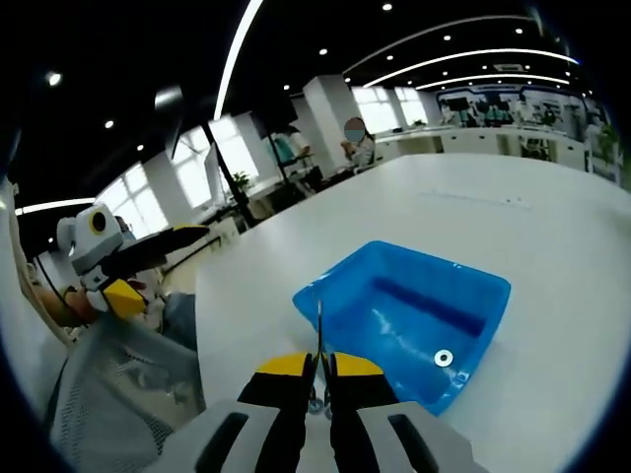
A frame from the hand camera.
The distance from the camera to pixel (446, 386) comes out to eleven centimetres.
Given pixel (269, 212) and pixel (332, 260), the farther one from the lens is pixel (269, 212).
The distance between the lens and pixel (285, 368) is eight centimetres.
Of pixel (170, 211) and pixel (292, 174), the lower depth value goes to pixel (292, 174).
The distance between the lens and pixel (188, 161) is three hundred twenty-one centimetres.
Going straight from pixel (446, 386) to pixel (332, 260) covers twenty-six centimetres.
The estimated distance from pixel (170, 211) to pixel (285, 368) is four hundred thirty-eight centimetres.
